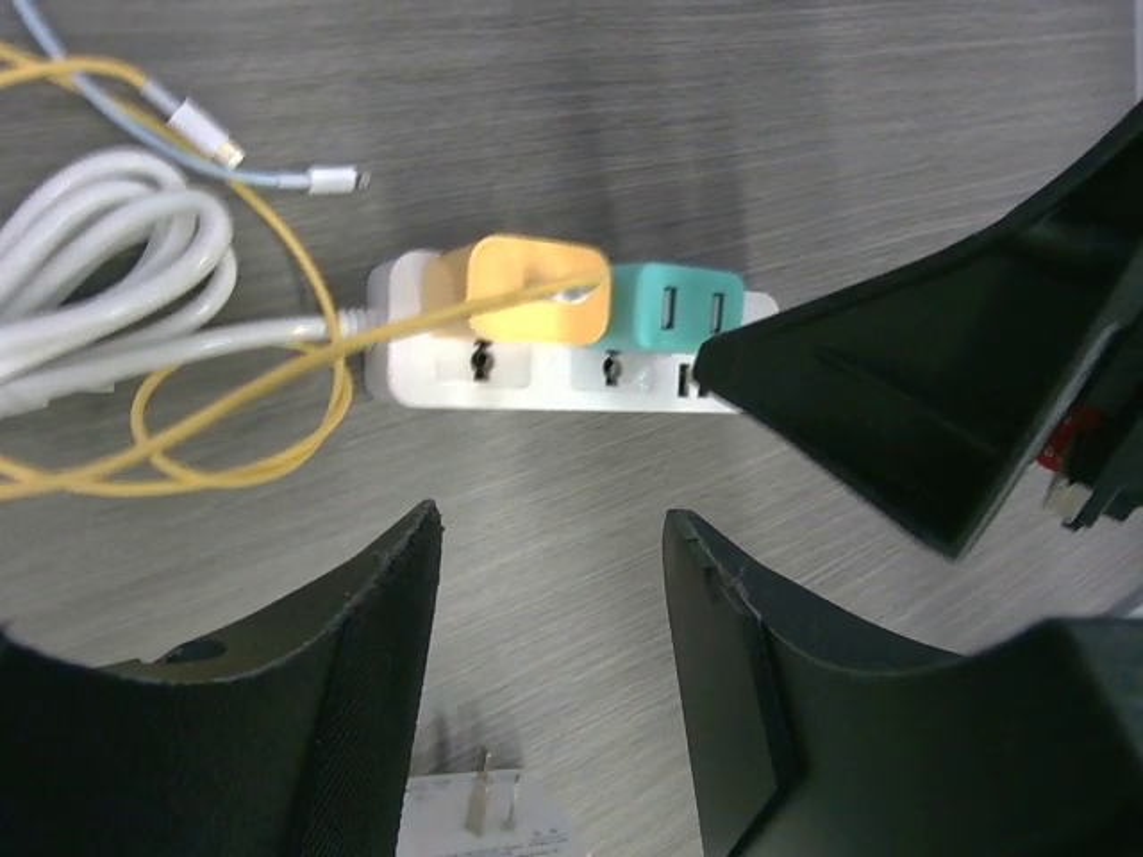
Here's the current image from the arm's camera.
In 'from the camera, the teal plug at (668, 307) is on the ___ of the yellow plug at (493, 266)', which option is correct, left or right? Return JSON.
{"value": "right"}
After a quarter turn clockwise, is the teal plug at (668, 307) above or below the yellow plug at (493, 266)? Return JSON.
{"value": "below"}
